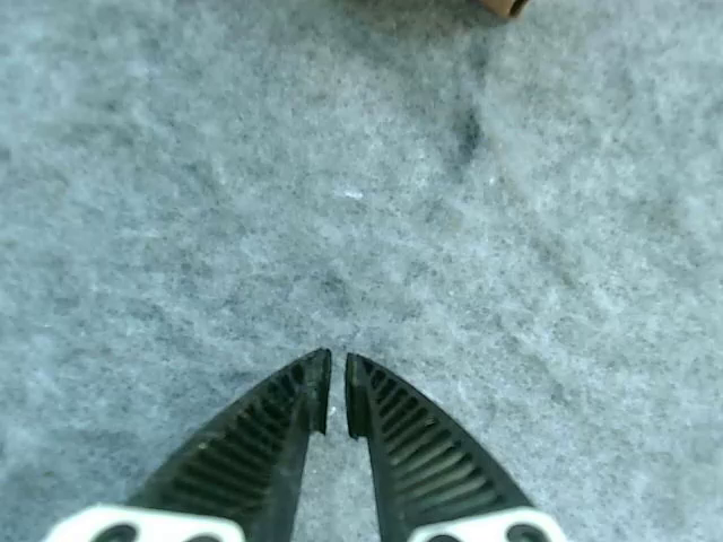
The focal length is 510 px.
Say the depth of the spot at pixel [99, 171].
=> 12.8 centimeters or so.
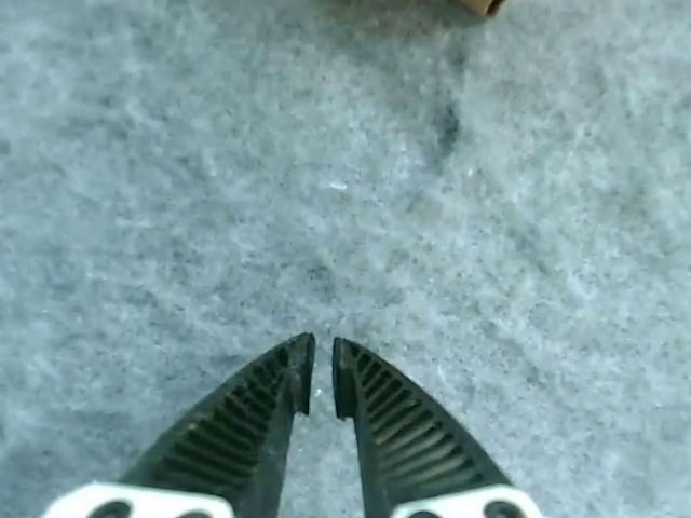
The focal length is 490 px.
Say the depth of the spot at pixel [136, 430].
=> 12.3 centimeters or so.
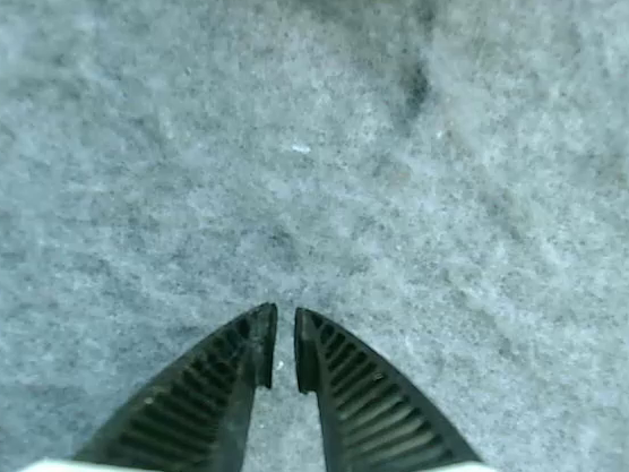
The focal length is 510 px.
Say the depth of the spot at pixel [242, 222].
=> 13.3 centimeters or so.
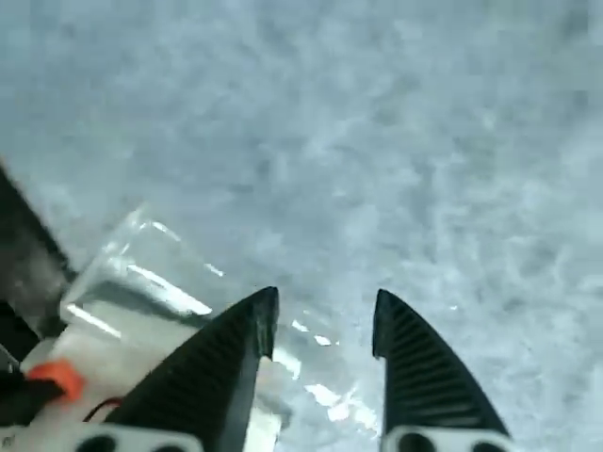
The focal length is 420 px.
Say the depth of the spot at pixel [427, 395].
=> 8.7 centimeters or so.
